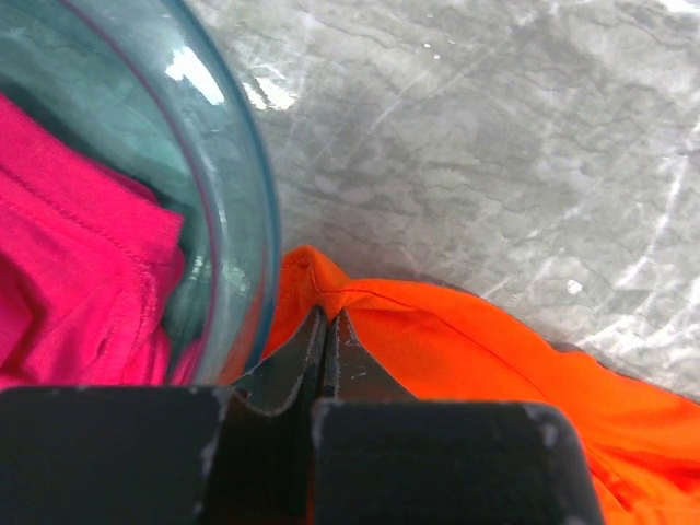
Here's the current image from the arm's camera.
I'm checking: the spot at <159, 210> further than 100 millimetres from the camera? yes
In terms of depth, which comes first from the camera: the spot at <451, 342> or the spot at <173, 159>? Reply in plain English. The spot at <173, 159>, by the look of it.
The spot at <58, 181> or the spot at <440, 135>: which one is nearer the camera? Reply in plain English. The spot at <58, 181>, it seems.
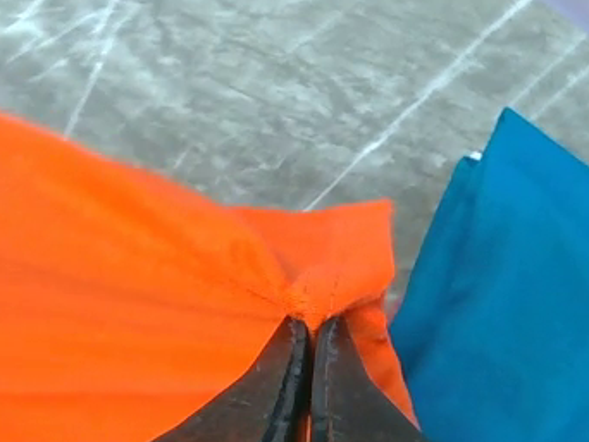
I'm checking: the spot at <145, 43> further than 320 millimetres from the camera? yes
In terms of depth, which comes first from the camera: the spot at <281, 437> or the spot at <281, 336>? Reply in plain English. The spot at <281, 437>, by the look of it.
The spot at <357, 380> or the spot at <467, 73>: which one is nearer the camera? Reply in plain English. The spot at <357, 380>, it seems.
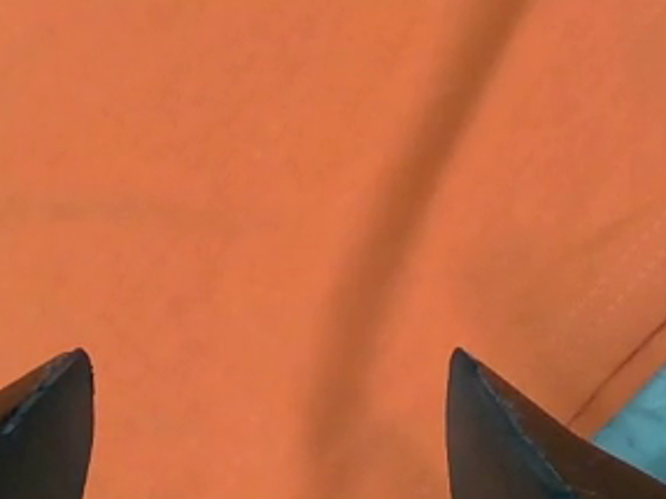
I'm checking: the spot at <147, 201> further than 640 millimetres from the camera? no
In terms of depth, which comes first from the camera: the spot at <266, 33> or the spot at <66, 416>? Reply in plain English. The spot at <66, 416>, by the look of it.
